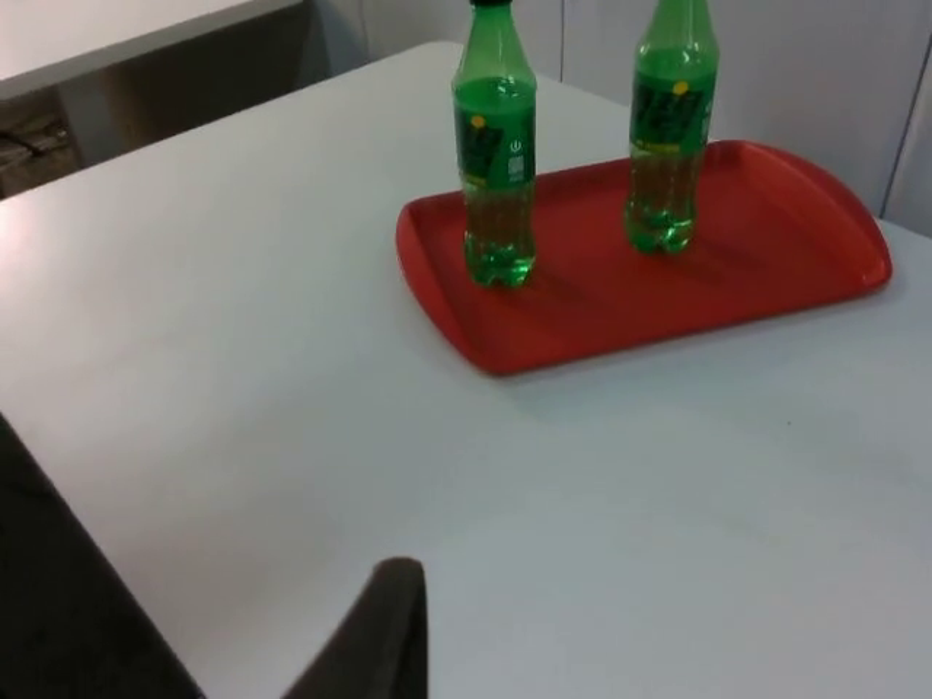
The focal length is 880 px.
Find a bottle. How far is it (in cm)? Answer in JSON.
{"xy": [492, 83], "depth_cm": 62.3}
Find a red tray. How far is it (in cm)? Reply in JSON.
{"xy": [784, 241], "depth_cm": 74.7}
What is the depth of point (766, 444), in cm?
57.8
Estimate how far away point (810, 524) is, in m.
0.53
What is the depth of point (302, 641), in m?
0.49
